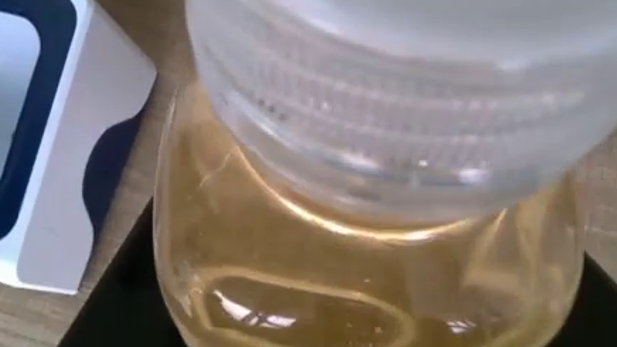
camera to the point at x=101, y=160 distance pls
186 mm
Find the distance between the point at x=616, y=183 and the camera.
203 mm
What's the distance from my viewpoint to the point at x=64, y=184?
166 mm
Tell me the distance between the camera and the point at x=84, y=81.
165 mm
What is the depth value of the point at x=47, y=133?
154 mm
